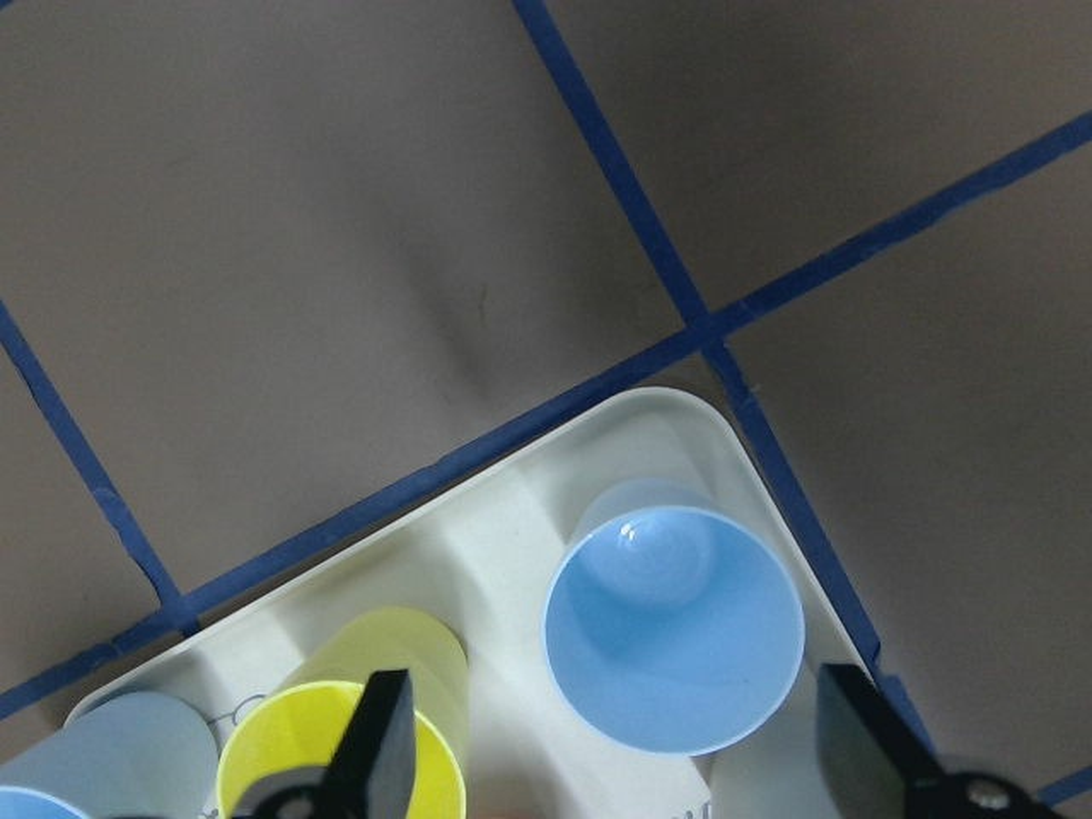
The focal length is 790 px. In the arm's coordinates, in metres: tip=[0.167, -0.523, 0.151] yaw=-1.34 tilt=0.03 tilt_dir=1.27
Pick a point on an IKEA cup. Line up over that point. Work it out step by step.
IKEA cup: at (673, 623)
Going straight down, the gripper lands at: (595, 520)
Offset right in the picture: about 0.029 m
Offset up in the picture: about -0.039 m
Picture right, in the arm's axes = (cos(yaw), sin(yaw)) = (cos(-1.34), sin(-1.34)) = (0.229, -0.973)
Picture up, in the arm's axes = (-sin(yaw), cos(yaw)) = (0.973, 0.229)
Move = offset right * picture right + offset up * picture up = 0.029 * (0.229, -0.973) + (-0.039) * (0.973, 0.229) = (-0.031, -0.037) m
New position = tip + move = (0.167, -0.523) + (-0.031, -0.037) = (0.136, -0.560) m
Length of the move = sqrt((-0.031)^2 + (-0.037)^2) = 0.048 m
Lined up before moving (within 0.02 m)? 0.048 >= 0.02, so no
